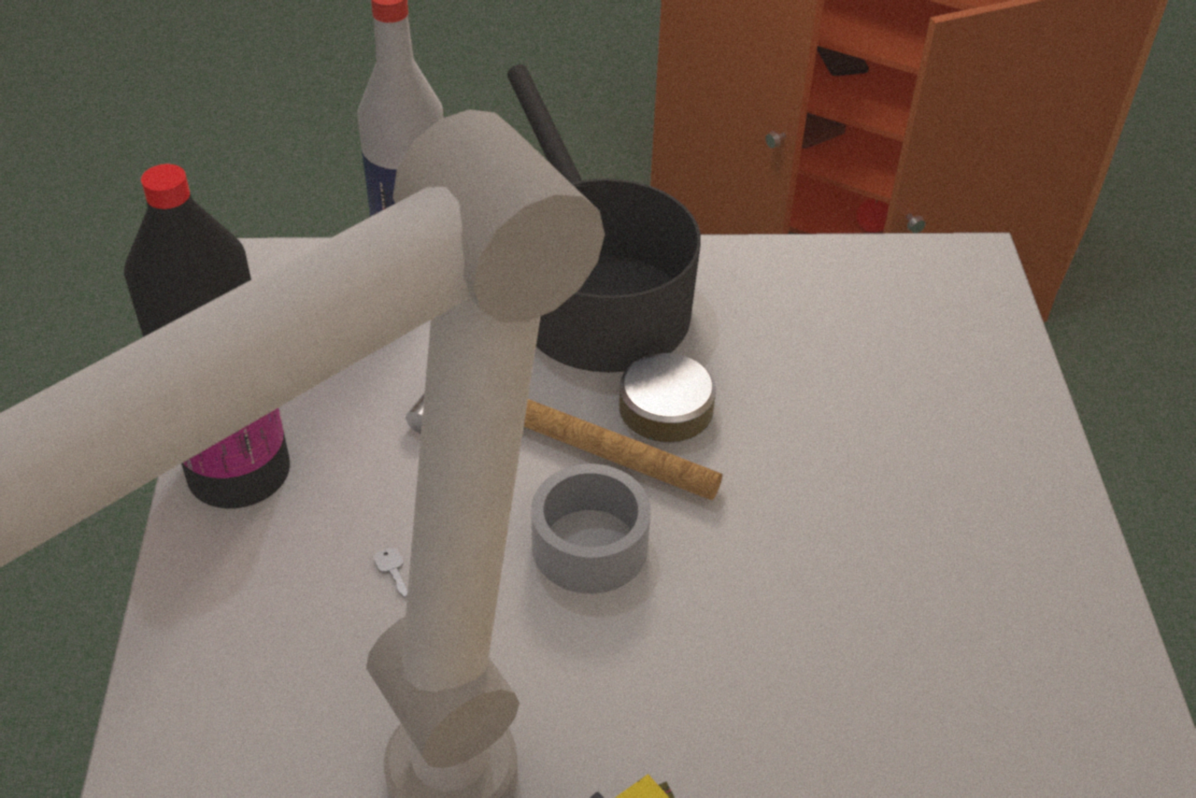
- point (x=1016, y=593) camera distance (meters): 1.1
- point (x=391, y=0) distance from viewpoint (meters): 1.1
- estimated depth of the pot near (x=624, y=265) (meters): 1.4
- viewer distance to the can near (x=666, y=398) (meters): 1.2
- the key near (x=391, y=566) distance from lens (meters): 1.1
- measured distance the can near (x=666, y=398) to the key near (x=391, y=566) (meters): 0.3
- point (x=718, y=226) distance to camera (meters): 2.5
- point (x=330, y=786) or point (x=680, y=304) farther away: point (x=680, y=304)
